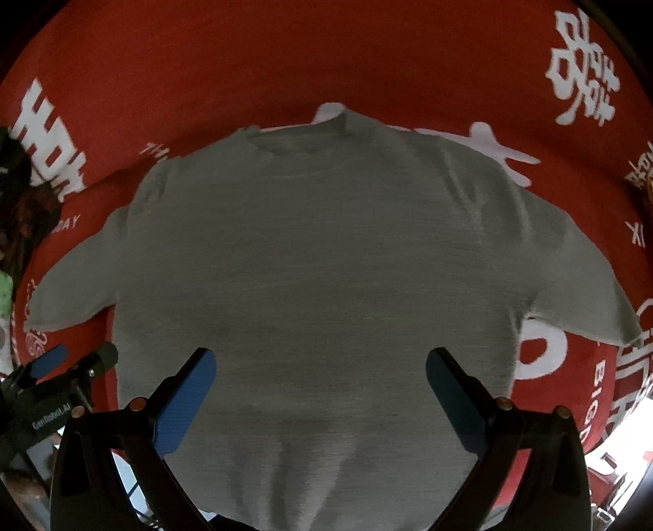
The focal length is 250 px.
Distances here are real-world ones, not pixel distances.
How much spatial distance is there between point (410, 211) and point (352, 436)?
0.649ft

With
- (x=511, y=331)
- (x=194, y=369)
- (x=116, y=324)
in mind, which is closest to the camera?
(x=194, y=369)

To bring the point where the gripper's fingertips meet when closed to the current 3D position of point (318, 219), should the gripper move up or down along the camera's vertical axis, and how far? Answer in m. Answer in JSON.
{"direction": "up", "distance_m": 0.088}

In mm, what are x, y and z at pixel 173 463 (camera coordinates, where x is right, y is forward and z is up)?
(-161, 183, -203)

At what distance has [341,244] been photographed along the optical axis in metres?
0.211

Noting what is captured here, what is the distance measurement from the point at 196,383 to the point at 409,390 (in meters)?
0.158

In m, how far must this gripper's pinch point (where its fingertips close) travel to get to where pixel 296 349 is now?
0.070

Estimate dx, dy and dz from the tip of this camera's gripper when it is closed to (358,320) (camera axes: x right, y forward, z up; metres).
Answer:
(0.028, 0.065, 0.003)

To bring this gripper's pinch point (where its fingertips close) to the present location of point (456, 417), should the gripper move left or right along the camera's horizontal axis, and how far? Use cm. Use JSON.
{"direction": "right", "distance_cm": 4.9}

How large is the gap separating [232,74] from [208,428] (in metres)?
0.342

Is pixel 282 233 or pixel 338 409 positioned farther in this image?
pixel 282 233

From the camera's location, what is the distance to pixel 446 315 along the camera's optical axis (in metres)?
0.188

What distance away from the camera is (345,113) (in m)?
0.236

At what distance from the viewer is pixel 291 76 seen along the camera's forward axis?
7.63 inches

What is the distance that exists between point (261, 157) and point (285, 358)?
0.663 ft

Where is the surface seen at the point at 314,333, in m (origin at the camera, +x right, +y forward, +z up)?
(-0.005, 0.195, -0.044)

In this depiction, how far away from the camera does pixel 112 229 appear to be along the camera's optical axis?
0.260 meters

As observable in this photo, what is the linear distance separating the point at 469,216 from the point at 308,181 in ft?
0.521

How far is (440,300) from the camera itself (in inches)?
7.52

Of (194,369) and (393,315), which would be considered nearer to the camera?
(194,369)

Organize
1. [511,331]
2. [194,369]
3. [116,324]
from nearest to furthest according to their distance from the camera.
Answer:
[194,369] < [511,331] < [116,324]

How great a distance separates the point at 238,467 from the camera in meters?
0.175

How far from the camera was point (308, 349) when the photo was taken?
0.631 feet

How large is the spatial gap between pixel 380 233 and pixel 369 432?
16.6 centimetres

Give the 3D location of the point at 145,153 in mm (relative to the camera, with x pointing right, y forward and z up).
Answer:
(-254, 268, 180)

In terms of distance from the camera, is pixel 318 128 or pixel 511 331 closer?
pixel 511 331

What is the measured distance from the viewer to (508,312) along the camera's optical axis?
17.9 cm
